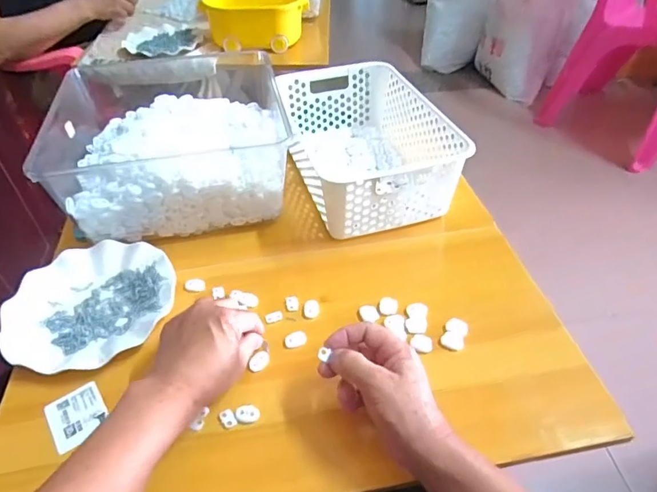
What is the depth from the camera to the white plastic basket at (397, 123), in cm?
69.4
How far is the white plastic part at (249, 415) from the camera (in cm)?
44.3
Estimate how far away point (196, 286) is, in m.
0.562
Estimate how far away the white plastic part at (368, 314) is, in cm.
53.2
